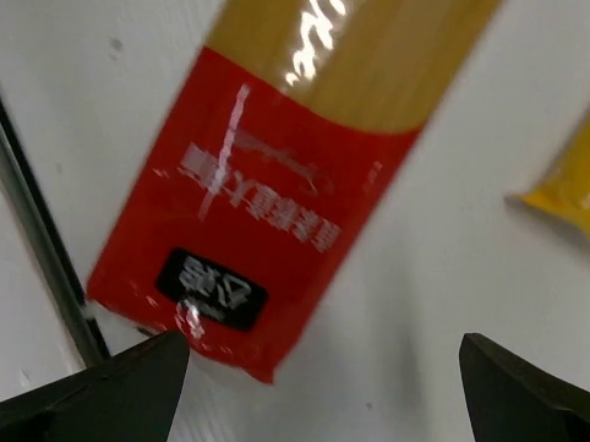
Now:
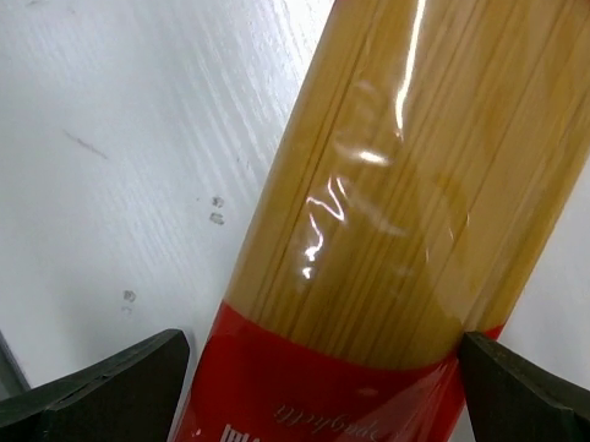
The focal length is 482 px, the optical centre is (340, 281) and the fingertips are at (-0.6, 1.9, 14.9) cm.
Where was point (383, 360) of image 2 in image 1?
[343, 117]
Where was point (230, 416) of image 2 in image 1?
[195, 136]
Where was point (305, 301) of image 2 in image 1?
[275, 51]
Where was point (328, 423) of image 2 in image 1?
[278, 156]
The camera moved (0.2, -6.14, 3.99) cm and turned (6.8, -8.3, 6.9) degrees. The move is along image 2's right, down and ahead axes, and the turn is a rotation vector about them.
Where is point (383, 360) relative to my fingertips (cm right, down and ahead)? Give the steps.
Same point in image 1: (343, 117)
Lens distortion: small
Without the rotation = (343, 117) rotated by (-6.8, 8.3, -6.9) degrees = (396, 174)
Parallax in y = 174 - 360 = -186 px
Pixels from centre = 174 - 281 = -107 px
Depth = (focal length * move down - pixels from centre * move ahead) / parallax = (482 * (-6.14) - (-107) * 3.99) / (-186) = (-2959.48 - (-426.93)) / (-186) = -2532.55 / (-186) = 13.6 cm
Right of the camera = (x - centre x) * depth / focal length = (383 - 340) * 13.6 / 482 = 1.2 cm
Down from the camera = (y - centre y) * depth / focal length = (360 - 281) * 13.6 / 482 = 2.2 cm
From the fingertips = (right, down, depth) - fingertips = (1.2, 2.2, 13.6) - (-0.6, 1.9, 14.9) = (1.8, 0.3, -1.3) cm
Is that point where the fingertips would close? yes
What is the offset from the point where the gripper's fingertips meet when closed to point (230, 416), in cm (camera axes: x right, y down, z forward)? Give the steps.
Same point in image 1: (195, 136)
Lens distortion: small
Without the rotation = (195, 136) rotated by (-6.8, 8.3, -6.9) degrees = (259, 213)
Parallax in y = 213 - 416 = -203 px
Pixels from centre = 213 - 281 = -68 px
Depth = (focal length * move down - pixels from centre * move ahead) / parallax = (482 * (-6.14) - (-68) * 3.99) / (-203) = (-2959.48 - (-271.32)) / (-203) = -2688.16 / (-203) = 13.2 cm
Right of the camera = (x - centre x) * depth / focal length = (230 - 340) * 13.2 / 482 = -3.0 cm
Down from the camera = (y - centre y) * depth / focal length = (416 - 281) * 13.2 / 482 = 3.7 cm
From the fingertips = (right, down, depth) - fingertips = (-3.0, 3.7, 13.2) - (-0.6, 1.9, 14.9) = (-2.4, 1.8, -1.7) cm
Is that point where the fingertips would close? maybe
